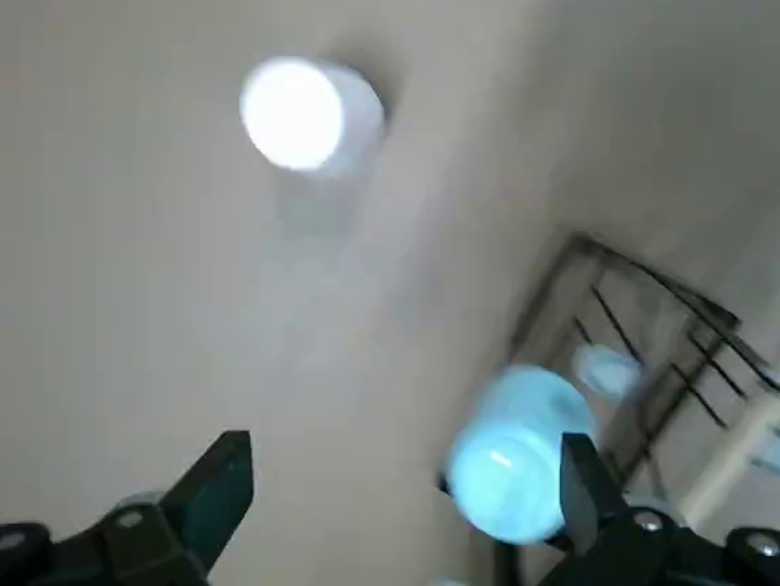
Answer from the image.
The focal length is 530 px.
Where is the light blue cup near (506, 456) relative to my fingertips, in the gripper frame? right 38 mm, then down 44 mm, then forward 78 mm
